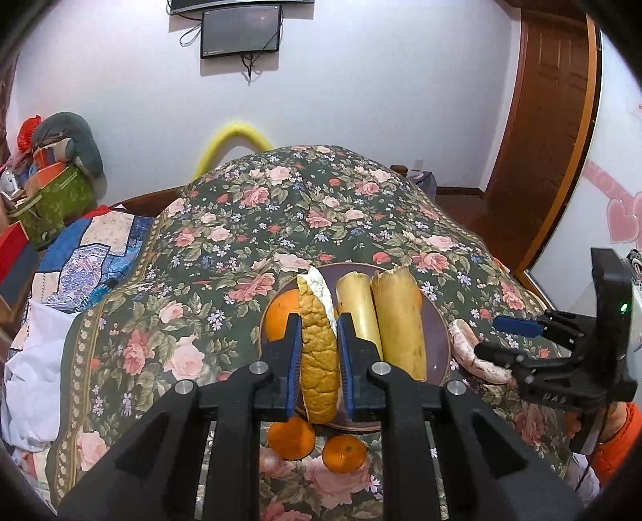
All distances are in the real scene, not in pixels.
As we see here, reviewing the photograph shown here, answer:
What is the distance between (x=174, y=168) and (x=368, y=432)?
4.970ft

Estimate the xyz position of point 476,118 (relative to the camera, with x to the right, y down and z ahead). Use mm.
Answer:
(1268, -1141, 1482)

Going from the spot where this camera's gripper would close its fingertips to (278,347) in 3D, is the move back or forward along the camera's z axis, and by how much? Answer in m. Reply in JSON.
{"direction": "back", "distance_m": 0.039}

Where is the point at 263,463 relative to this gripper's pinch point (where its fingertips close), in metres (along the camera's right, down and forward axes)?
(-0.046, 0.127, 0.009)

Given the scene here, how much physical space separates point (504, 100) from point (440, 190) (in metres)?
1.114

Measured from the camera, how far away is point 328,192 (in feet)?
1.714

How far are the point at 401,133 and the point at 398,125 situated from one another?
62 mm

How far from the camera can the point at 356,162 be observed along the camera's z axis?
61.6cm

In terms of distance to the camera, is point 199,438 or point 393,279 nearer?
point 199,438

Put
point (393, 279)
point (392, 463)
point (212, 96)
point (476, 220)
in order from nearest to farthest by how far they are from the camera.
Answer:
point (392, 463) < point (393, 279) < point (212, 96) < point (476, 220)

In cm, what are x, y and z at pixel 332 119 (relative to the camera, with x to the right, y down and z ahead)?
(6.1, -82.0, 129.7)

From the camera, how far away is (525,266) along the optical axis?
1.052 m

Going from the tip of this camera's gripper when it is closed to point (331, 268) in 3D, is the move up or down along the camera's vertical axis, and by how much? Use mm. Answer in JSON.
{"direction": "up", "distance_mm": 23}

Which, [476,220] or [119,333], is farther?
[476,220]

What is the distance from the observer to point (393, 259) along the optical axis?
0.345 metres

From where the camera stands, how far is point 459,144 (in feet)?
5.333

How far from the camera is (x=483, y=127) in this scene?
1.549 m

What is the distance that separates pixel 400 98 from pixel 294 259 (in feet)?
4.853

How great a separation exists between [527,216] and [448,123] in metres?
0.986

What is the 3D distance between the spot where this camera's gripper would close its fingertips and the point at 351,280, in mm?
72

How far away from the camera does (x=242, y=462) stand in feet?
0.130

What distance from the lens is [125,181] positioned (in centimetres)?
110.1

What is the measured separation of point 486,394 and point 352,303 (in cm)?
18.1

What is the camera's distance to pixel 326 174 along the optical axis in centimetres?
55.6

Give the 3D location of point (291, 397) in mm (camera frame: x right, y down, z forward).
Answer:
(-10, 44, 69)

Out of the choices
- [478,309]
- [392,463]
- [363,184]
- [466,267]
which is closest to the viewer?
[392,463]

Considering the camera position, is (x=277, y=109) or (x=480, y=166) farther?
(x=480, y=166)
